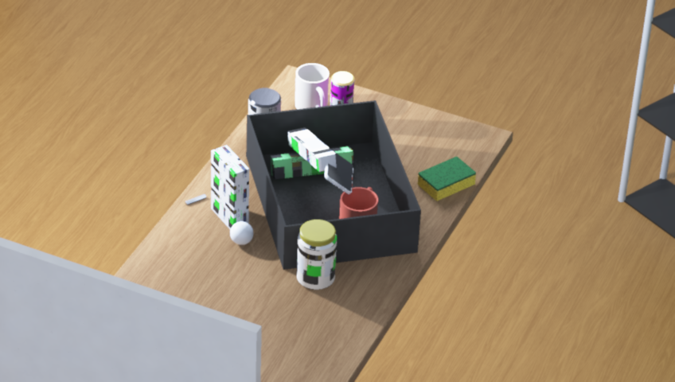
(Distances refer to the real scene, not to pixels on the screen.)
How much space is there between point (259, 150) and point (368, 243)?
13.15 inches

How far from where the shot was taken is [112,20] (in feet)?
23.289

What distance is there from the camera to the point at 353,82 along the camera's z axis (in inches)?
201.42

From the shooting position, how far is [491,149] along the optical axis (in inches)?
202.89

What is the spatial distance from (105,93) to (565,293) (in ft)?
5.212

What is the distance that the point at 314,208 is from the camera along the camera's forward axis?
495.9 centimetres

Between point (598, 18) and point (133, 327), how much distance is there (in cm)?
351.3

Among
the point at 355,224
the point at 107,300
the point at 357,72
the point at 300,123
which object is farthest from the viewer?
the point at 357,72

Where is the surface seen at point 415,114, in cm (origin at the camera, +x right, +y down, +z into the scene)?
(18.2, -17.9, 524.4)

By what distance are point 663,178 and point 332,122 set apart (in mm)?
1766

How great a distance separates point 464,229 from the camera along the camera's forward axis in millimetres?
6356

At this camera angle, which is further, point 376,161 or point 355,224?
point 376,161

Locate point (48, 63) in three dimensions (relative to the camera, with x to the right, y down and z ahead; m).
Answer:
(-0.895, -0.395, 6.906)

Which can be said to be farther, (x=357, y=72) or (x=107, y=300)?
(x=357, y=72)

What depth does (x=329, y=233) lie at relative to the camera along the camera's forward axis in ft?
15.375

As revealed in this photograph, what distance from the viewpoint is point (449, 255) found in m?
6.267

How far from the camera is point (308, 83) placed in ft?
16.981
